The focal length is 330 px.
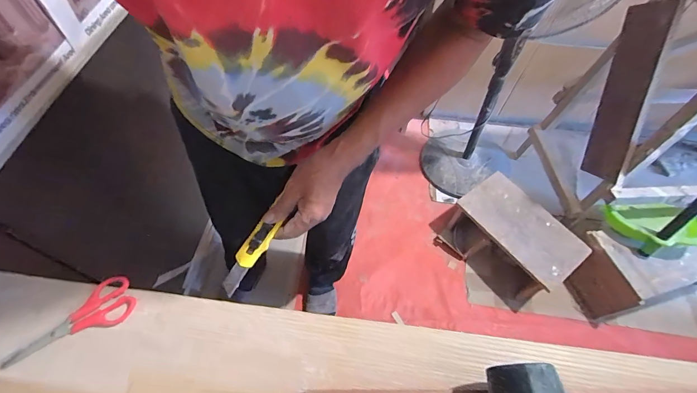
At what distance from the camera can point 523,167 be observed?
1558 mm

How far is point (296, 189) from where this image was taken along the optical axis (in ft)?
1.370

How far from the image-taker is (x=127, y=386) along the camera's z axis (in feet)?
1.051

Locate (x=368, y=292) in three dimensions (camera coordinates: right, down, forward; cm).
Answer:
(7.4, 35.9, 123.0)

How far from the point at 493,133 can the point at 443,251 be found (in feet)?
2.489

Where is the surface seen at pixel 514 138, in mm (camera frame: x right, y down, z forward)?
(788, -274, 1611)

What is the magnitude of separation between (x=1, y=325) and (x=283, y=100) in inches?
15.78

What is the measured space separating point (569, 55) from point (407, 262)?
38.00 inches

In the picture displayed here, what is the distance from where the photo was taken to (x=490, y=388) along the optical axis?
0.300m

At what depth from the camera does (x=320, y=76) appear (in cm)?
30.9

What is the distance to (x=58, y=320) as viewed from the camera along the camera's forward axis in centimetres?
35.7

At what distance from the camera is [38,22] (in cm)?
48.3

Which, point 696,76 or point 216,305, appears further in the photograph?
point 696,76

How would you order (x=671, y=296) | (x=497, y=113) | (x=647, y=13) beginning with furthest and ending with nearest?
(x=497, y=113) → (x=671, y=296) → (x=647, y=13)

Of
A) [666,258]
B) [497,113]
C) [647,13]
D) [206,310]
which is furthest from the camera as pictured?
[497,113]

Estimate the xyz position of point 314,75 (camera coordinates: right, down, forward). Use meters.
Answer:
(-0.032, -0.112, 0.306)

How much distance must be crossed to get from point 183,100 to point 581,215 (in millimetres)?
1243

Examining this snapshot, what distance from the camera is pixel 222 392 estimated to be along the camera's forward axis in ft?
1.073

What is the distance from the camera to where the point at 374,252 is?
1.342 m

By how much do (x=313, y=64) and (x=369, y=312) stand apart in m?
1.034

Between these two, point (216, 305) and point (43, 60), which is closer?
point (216, 305)

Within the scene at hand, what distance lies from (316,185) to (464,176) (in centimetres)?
121.0

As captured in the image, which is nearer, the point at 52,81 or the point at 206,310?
the point at 206,310
